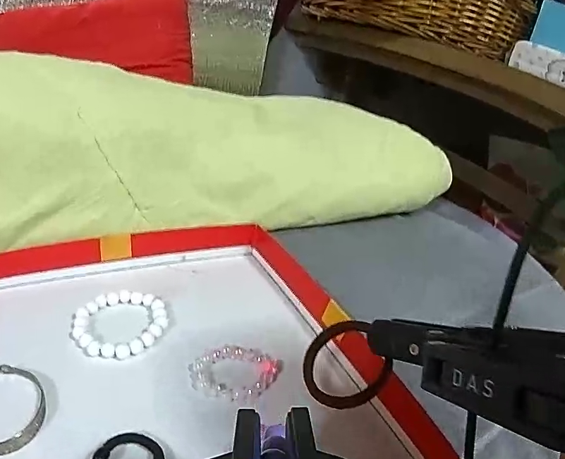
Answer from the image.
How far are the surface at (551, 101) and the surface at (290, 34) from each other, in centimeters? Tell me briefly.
Approximately 73 centimeters.
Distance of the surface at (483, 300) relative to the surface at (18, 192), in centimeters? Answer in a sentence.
The distance is about 46 centimeters.
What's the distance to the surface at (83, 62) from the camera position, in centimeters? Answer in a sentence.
The camera is 40 centimeters from the surface at (83, 62).
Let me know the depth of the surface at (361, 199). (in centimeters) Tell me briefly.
49 centimeters from the camera.
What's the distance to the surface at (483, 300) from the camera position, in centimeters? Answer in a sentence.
It's about 42 centimeters away.
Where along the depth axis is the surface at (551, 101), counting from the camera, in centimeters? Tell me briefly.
Roughly 49 centimeters.
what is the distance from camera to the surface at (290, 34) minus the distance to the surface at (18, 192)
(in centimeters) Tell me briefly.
74 centimeters farther.
